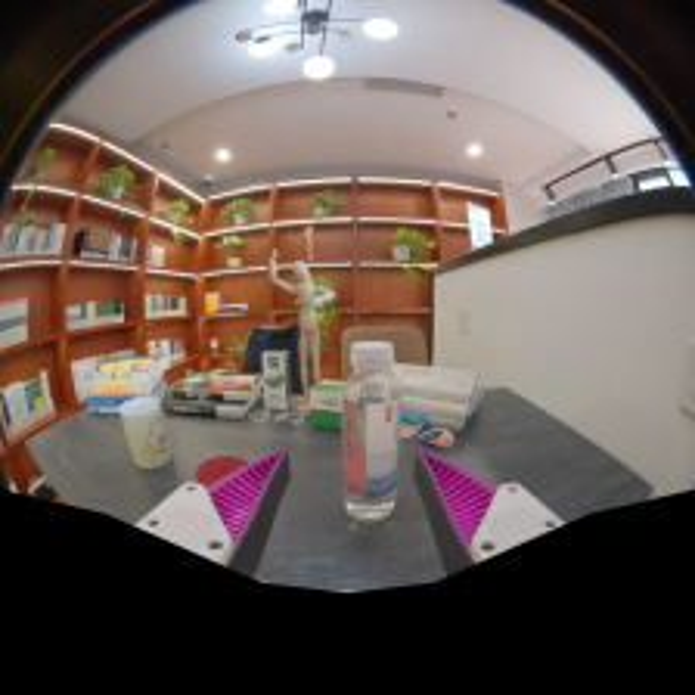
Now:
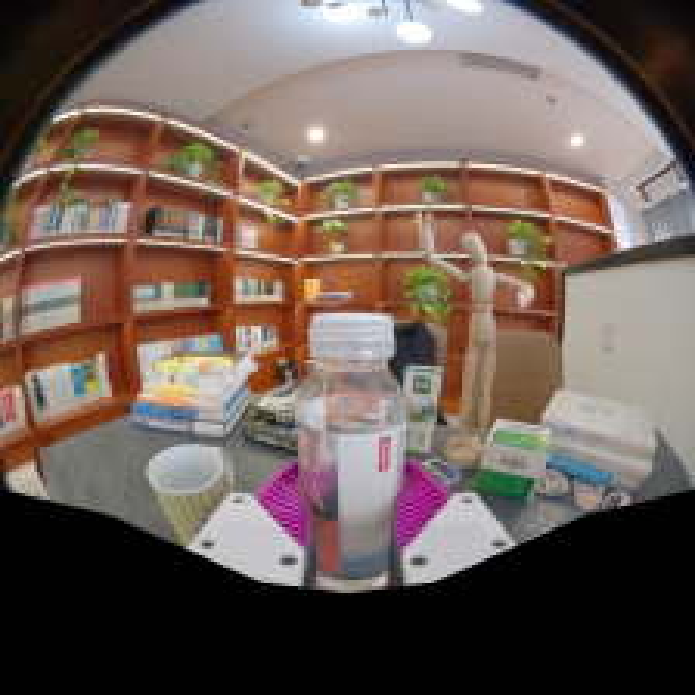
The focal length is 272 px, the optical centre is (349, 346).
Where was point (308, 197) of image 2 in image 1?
[211, 214]
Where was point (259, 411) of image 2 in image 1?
[174, 392]
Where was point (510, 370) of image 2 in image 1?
hidden
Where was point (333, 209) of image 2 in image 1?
[233, 225]
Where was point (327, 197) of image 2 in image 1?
[227, 214]
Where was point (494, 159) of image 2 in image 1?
[387, 173]
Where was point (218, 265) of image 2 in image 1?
[132, 283]
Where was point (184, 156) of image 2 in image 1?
[110, 179]
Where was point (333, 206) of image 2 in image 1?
[232, 222]
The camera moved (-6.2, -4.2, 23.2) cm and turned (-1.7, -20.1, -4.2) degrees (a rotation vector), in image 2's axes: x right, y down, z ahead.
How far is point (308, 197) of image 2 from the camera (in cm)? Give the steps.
Match in image 1: (211, 214)
Lens distortion: too large to triangulate
Depth ≈ 250.7 cm
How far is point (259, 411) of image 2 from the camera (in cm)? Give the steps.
Match in image 1: (174, 392)
Lens distortion: too large to triangulate
Depth ≈ 43.9 cm
